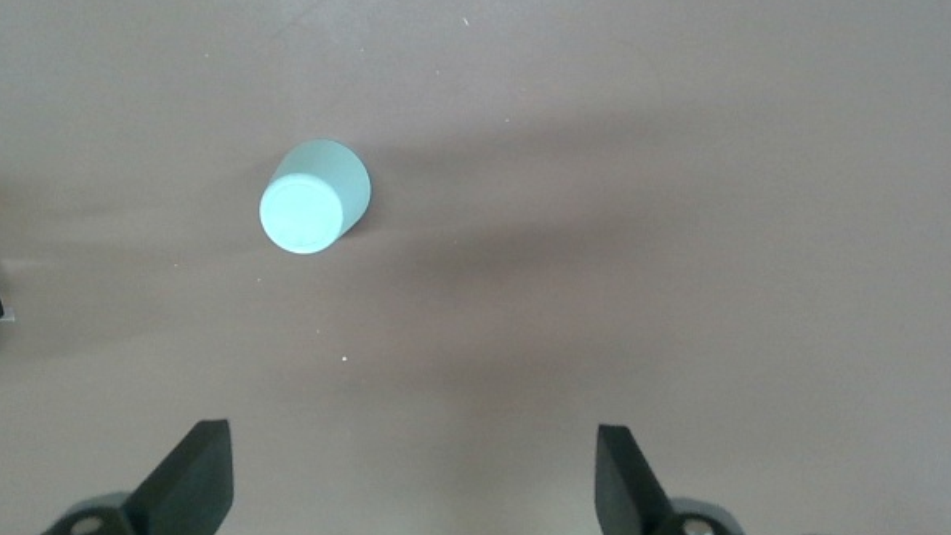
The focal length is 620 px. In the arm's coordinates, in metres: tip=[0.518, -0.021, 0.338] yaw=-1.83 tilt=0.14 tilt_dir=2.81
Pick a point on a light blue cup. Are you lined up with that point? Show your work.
Light blue cup: at (316, 196)
Going straight down, the gripper lands at: (446, 181)
Gap right in the picture ~ -0.085 m
Gap up in the picture ~ 0.008 m (measured parallel to the ground, though from here the point appears below the landing spot)
Picture right, in the arm's axes = (cos(yaw), sin(yaw)) = (cos(-1.83), sin(-1.83)) = (-0.256, -0.967)
Picture up, in the arm's axes = (-sin(yaw), cos(yaw)) = (0.967, -0.256)
Move = gap right * picture right + gap up * picture up = -0.085 * (-0.256, -0.967) + 0.008 * (0.967, -0.256) = (0.029, 0.080) m
Target = tip + move = (0.518, -0.021) + (0.029, 0.080) = (0.547, 0.059) m
Distance to move = sqrt(0.029**2 + 0.080**2) = 0.085 m
Lined up (within 0.02 m)? 0.085 >= 0.02, so no
